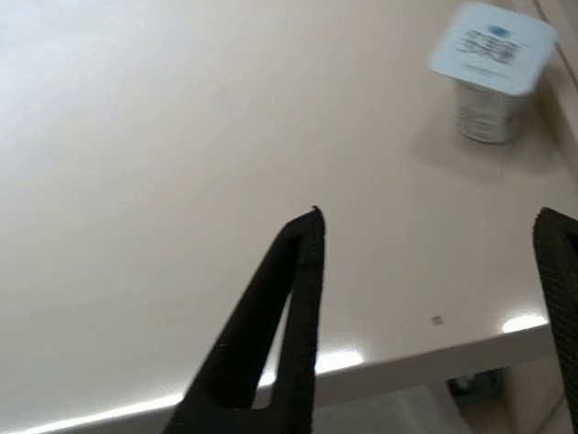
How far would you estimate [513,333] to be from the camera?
32.6cm

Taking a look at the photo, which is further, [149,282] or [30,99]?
[30,99]

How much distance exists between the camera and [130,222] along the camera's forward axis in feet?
1.424

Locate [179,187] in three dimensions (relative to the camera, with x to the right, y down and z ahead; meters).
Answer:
(-0.076, -0.020, 0.443)

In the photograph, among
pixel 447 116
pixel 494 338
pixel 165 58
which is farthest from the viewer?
pixel 165 58

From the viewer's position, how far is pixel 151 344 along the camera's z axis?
375 mm

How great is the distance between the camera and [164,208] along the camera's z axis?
0.435 meters

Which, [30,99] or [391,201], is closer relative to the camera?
[391,201]

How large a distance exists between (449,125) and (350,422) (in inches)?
16.71

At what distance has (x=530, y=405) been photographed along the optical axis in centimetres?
64.4

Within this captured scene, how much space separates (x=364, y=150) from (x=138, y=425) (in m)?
0.231

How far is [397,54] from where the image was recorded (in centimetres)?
47.2

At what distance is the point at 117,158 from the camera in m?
0.473

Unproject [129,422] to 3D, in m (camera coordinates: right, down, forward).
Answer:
(-0.091, 0.119, 0.355)

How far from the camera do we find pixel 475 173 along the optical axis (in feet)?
1.283

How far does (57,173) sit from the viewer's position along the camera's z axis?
1.570 ft

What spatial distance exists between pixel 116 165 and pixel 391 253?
222 millimetres

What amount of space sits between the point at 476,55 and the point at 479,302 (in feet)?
0.510

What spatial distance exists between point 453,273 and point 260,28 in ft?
0.937

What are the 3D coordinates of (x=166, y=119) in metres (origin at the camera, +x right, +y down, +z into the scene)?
(-0.092, -0.075, 0.486)

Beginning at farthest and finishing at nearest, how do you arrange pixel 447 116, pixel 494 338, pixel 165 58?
1. pixel 165 58
2. pixel 447 116
3. pixel 494 338

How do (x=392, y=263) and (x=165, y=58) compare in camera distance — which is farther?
(x=165, y=58)

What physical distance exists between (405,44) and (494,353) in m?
0.260
